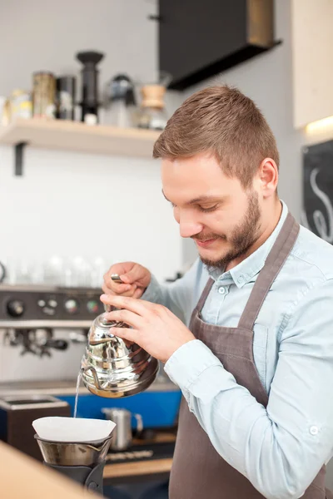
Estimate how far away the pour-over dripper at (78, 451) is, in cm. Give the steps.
Edge pixels: (32, 426), (115, 426)
True size ~ 14.5 cm
Size in the image = 115 - 32 = 83 px
Focal length ~ 670 px
Distance from the camera = focal length * true size / size in the image = 670 * 14.5 / 83 = 117.0 cm
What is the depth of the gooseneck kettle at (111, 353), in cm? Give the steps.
Edge pixels: (86, 344), (155, 379)
True size ~ 16.0 cm
Size in the image = sqrt((155 - 86)**2 + (379 - 344)**2) = 77 px
Distance from the camera = focal length * true size / size in the image = 670 * 16.0 / 77 = 139.2 cm
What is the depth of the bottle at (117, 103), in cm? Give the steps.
Edge pixels: (120, 73), (119, 126)
True size ~ 25.5 cm
Size in the image = sqrt((120 - 119)**2 + (126 - 73)**2) = 53 px
Distance from the camera = focal length * true size / size in the image = 670 * 25.5 / 53 = 322.4 cm
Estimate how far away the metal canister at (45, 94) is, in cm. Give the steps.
Edge pixels: (44, 71), (43, 118)
True size ~ 21.4 cm
Size in the image = sqrt((44 - 43)**2 + (118 - 71)**2) = 47 px
Distance from the camera = focal length * true size / size in the image = 670 * 21.4 / 47 = 305.1 cm
